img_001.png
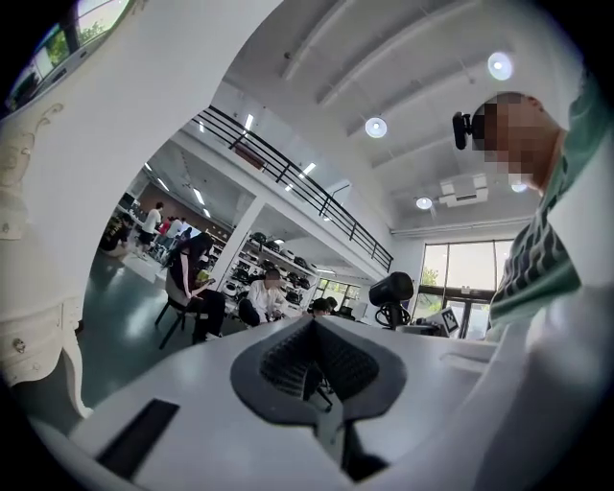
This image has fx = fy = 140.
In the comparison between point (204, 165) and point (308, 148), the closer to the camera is point (204, 165).
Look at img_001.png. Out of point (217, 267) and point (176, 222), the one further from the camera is point (176, 222).
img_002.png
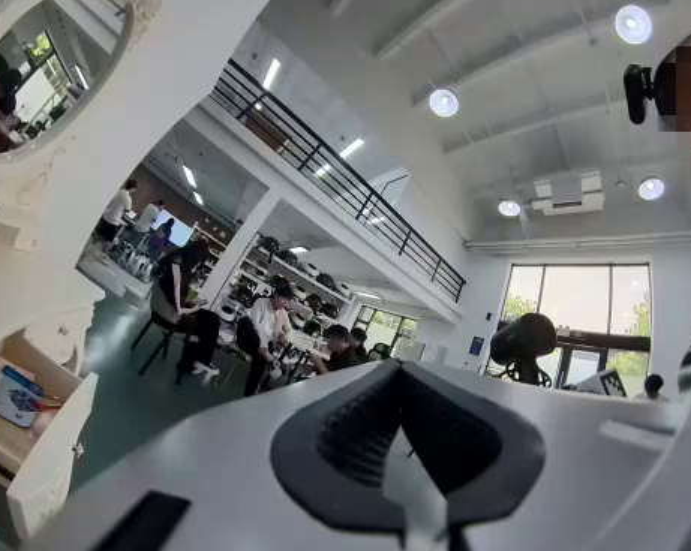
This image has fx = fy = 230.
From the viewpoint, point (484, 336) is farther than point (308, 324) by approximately 82 centimeters.
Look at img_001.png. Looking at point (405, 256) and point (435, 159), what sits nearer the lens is point (435, 159).
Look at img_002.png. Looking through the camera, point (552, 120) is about 256 centimeters away.
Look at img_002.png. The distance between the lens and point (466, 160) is 470 centimeters.
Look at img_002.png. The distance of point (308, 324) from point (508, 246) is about 517 centimeters.
